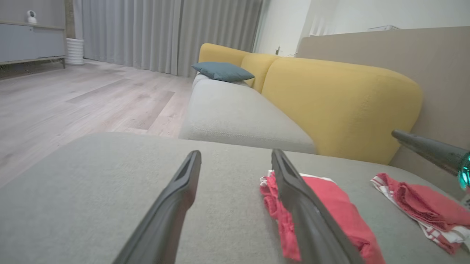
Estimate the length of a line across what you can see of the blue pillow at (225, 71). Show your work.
Actual span ~ 66.4 cm
Endpoints: (192, 65), (254, 77)
Span in the image = sqrt((254 - 192)**2 + (77 - 65)**2) = 63 px
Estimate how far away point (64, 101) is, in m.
1.375
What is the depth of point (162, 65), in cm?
344.0
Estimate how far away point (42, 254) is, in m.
0.174
